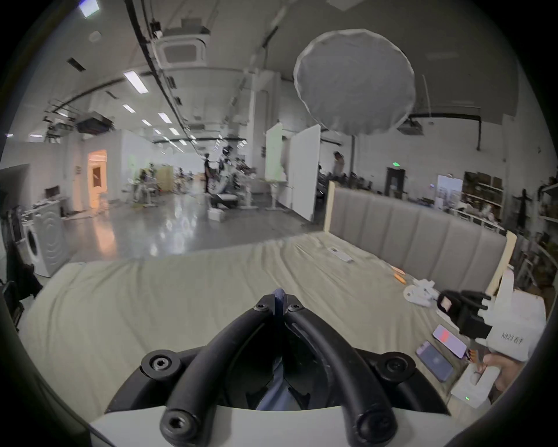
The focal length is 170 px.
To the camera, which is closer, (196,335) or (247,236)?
(196,335)

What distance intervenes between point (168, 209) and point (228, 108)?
514.5cm

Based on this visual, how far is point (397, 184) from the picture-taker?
19.787 ft

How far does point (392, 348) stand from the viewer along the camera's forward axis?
0.312 metres

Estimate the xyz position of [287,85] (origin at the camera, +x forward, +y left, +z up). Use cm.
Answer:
(546.6, -34.8, 592.5)

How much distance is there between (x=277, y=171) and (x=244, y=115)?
14.043 ft

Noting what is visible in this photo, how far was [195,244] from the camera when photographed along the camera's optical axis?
2.036 meters

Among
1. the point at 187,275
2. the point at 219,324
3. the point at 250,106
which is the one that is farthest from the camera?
the point at 250,106

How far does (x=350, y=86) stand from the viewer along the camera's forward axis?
2.485 ft

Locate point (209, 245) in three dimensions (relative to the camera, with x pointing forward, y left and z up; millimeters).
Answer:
(2043, 907, -278)

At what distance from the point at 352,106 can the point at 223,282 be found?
129.6cm

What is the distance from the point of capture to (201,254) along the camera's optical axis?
81.7 cm

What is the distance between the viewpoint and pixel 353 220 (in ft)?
3.216

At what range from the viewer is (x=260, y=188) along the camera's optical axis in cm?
547.3

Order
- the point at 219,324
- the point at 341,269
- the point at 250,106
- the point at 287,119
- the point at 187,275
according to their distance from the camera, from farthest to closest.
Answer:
the point at 287,119 → the point at 250,106 → the point at 341,269 → the point at 187,275 → the point at 219,324

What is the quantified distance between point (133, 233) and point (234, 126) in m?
6.282

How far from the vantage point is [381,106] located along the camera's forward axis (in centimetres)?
79.2

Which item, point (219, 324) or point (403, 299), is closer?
point (219, 324)

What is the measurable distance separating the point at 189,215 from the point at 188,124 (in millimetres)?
5374

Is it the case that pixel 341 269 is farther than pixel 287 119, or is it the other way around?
pixel 287 119

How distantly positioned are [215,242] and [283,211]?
79.98 inches

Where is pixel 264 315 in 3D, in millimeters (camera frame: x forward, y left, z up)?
(82, 8, -50)

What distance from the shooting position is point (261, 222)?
3006mm
